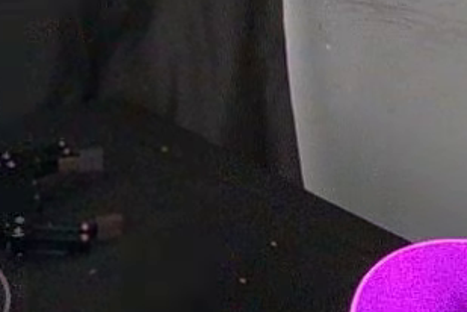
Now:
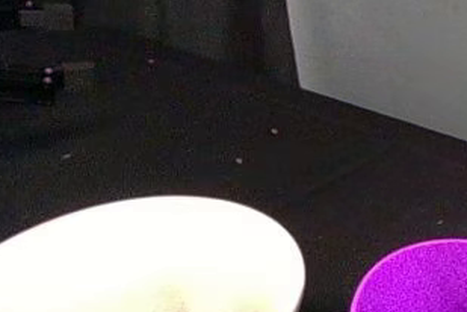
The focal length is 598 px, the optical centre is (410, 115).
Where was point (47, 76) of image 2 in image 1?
[84, 233]
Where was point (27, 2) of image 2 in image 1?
[65, 149]
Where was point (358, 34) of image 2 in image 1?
[355, 106]
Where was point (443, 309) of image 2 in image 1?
moved
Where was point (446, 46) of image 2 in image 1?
[435, 128]
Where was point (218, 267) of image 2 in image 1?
out of view
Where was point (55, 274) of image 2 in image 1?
out of view
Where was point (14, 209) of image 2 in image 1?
out of view
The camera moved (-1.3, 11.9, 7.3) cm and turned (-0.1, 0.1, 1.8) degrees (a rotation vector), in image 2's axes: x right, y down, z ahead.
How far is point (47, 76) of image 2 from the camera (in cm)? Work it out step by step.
In image 1: (84, 233)
Lens distortion: small
Without the rotation = (84, 233) rotated by (0.1, -0.1, -1.8) degrees = (87, 242)
Disparity in y = 242 - 76 = 166 px
Pixels from centre = 242 - 115 = 127 px
Depth = (focal length * move down - pixels from centre * move ahead) / disparity = (598 * 11.9 - 127 * 7.3) / 166 = (7116.2 - 927.1) / 166 = 6189.1 / 166 = 37.3 cm
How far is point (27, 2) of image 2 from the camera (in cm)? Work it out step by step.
In image 1: (65, 149)
Lens distortion: small
Without the rotation = (65, 149) rotated by (0.1, -0.1, -1.8) degrees = (65, 159)
Disparity in y = 159 - 2 = 157 px
Pixels from centre = 159 - 115 = 44 px
Depth = (focal length * move down - pixels from centre * move ahead) / disparity = (598 * 11.9 - 44 * 7.3) / 157 = (7116.2 - 321.2) / 157 = 6795 / 157 = 43.3 cm
